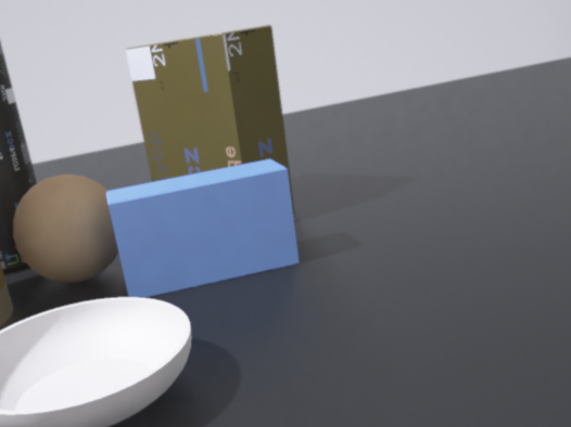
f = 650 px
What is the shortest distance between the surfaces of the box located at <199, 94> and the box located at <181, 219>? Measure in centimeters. 3
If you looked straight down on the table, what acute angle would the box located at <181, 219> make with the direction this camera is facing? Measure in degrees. 75
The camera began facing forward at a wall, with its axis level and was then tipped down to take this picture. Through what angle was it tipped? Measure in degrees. 16
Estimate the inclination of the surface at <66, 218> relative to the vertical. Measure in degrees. 25
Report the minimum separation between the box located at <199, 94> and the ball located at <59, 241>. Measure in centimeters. 6
